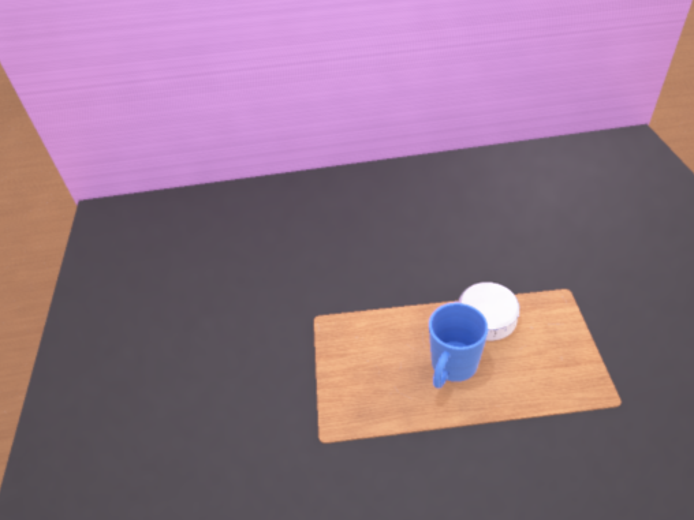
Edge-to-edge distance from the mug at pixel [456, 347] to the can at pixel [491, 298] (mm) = 15
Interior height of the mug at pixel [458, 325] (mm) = 74
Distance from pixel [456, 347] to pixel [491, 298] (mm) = 141
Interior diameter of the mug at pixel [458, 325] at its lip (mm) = 68
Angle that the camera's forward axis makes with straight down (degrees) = 45
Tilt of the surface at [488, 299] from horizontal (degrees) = 0
